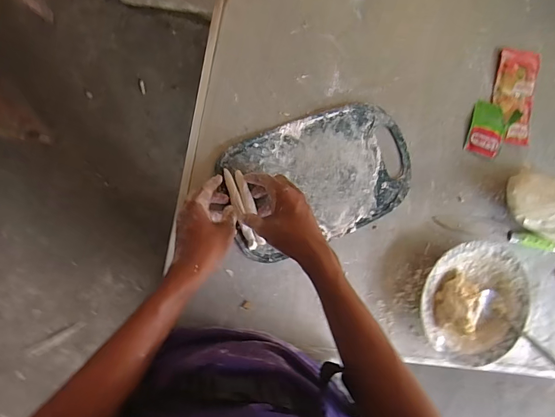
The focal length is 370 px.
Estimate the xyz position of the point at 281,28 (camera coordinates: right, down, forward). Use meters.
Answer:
(0.007, -0.269, 0.556)

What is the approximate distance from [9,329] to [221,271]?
1014 mm

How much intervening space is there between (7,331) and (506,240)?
1.377 meters

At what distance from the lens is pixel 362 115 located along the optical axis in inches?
22.66

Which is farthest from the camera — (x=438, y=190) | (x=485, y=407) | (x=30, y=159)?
(x=485, y=407)

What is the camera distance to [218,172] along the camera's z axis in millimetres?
531

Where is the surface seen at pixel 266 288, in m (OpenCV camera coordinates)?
(-0.016, 0.119, 0.549)

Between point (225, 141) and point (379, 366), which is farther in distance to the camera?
point (225, 141)

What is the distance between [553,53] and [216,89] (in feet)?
1.950

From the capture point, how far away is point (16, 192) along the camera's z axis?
1160 millimetres

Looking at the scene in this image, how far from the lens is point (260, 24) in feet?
1.800

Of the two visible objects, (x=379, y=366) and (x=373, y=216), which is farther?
(x=373, y=216)

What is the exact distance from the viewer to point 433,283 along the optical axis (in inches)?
22.82

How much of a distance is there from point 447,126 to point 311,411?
0.486 meters

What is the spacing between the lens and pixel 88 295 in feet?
3.983

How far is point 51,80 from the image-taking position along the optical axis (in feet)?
3.815

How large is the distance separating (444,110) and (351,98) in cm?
16.2

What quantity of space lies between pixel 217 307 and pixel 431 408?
306 millimetres

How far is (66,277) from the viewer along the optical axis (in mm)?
1190

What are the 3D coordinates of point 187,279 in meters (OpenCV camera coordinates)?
(-0.096, 0.076, 0.393)

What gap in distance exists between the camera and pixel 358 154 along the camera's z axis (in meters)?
0.578

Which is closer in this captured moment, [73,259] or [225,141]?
[225,141]

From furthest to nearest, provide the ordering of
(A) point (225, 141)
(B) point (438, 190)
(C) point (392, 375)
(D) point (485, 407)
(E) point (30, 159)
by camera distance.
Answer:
(D) point (485, 407)
(E) point (30, 159)
(B) point (438, 190)
(A) point (225, 141)
(C) point (392, 375)
